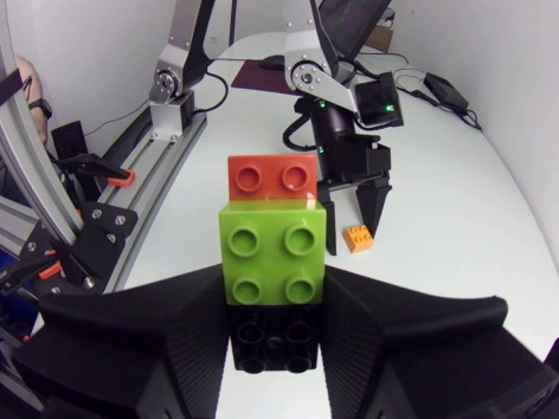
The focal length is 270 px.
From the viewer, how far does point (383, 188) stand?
1.172 ft

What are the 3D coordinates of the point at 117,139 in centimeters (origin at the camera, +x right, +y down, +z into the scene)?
(-105.0, -44.6, 148.1)

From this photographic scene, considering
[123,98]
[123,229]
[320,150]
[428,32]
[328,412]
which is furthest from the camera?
[123,98]

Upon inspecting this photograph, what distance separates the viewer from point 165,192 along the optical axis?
377mm

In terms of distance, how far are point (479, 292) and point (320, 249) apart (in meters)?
0.421

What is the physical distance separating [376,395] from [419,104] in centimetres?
96.6

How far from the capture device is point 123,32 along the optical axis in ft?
3.801

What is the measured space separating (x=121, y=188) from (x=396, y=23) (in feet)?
7.503

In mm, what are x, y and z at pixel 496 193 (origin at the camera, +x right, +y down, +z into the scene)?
(557, -33, 525)

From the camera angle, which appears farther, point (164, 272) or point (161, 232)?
point (161, 232)

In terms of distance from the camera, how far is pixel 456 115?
812 mm

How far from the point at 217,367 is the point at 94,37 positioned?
1606mm

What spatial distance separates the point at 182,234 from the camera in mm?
347

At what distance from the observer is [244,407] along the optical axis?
220 mm

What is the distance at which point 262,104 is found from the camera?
605 millimetres

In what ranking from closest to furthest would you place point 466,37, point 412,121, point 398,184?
1. point 398,184
2. point 412,121
3. point 466,37

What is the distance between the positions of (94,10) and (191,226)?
4.652 feet

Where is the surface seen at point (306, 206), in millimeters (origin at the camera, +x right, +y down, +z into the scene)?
(8, -1, 85)

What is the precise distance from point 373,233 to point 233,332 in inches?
12.66

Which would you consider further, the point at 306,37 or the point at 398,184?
the point at 398,184

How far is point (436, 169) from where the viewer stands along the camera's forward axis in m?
0.536

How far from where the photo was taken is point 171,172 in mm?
391

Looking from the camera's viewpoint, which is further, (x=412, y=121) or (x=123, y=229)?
(x=412, y=121)
